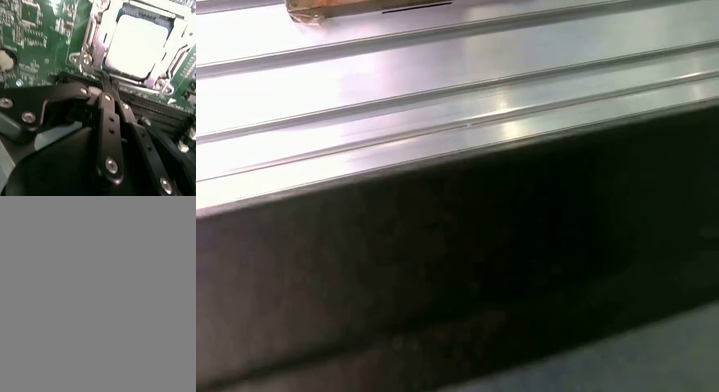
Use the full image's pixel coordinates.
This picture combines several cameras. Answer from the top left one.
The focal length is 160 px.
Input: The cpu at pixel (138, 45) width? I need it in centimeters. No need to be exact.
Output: 4 cm
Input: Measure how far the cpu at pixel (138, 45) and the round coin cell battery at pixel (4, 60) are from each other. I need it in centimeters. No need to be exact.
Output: 13 cm
